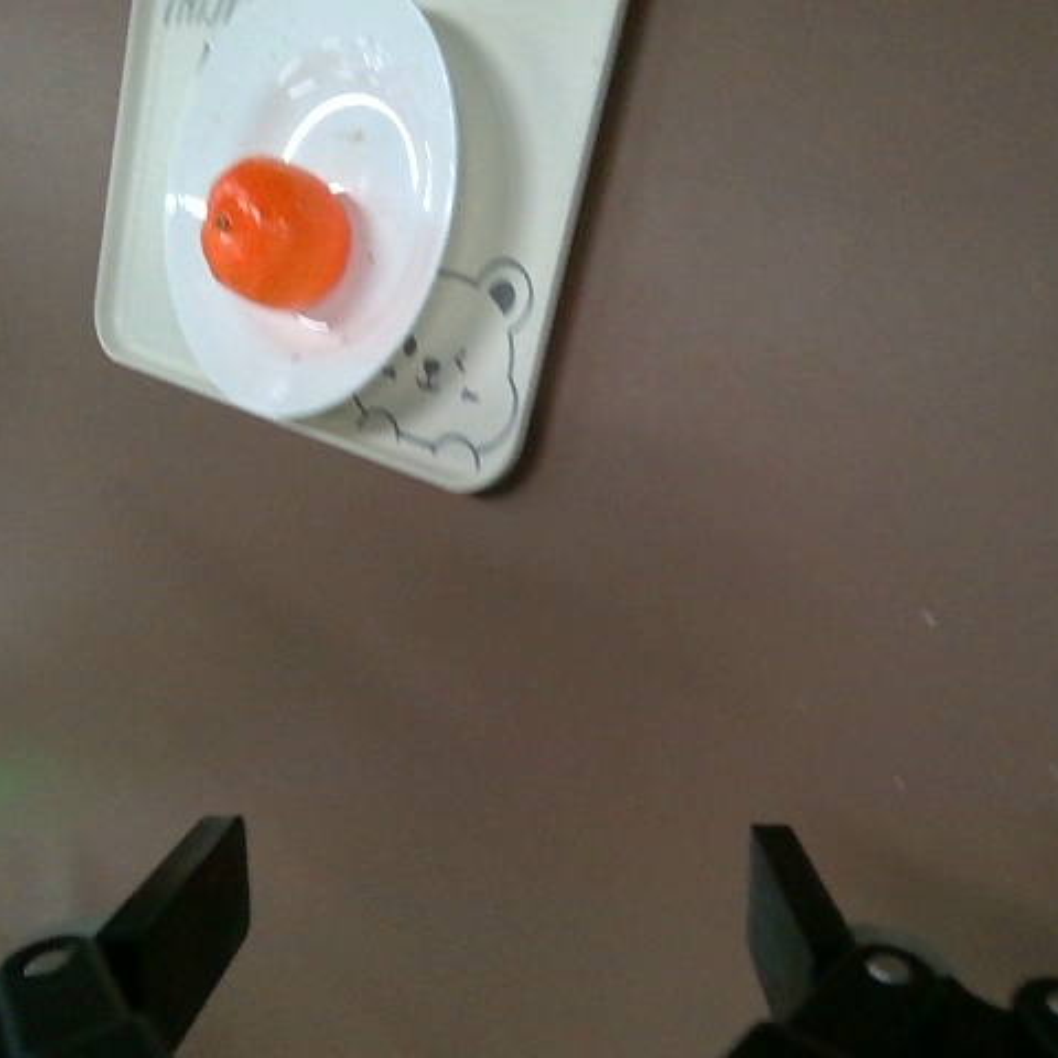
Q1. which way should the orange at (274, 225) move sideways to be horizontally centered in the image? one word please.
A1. Right

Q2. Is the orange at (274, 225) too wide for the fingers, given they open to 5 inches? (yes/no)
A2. No

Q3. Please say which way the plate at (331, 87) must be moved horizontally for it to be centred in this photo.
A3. Right

